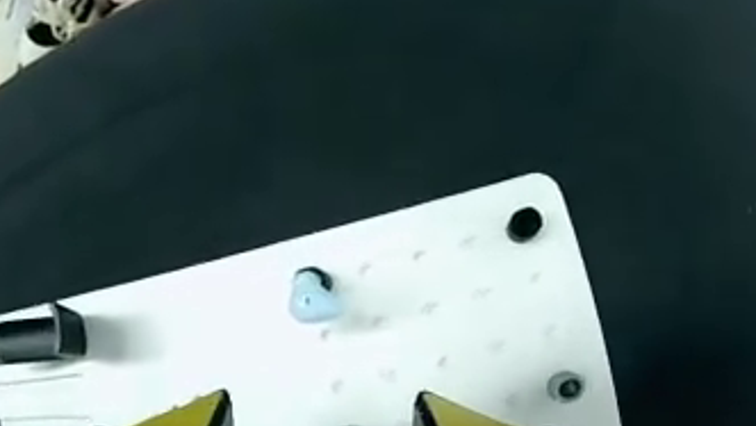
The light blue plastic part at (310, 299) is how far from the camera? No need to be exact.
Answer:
Roughly 146 mm from the viewpoint.
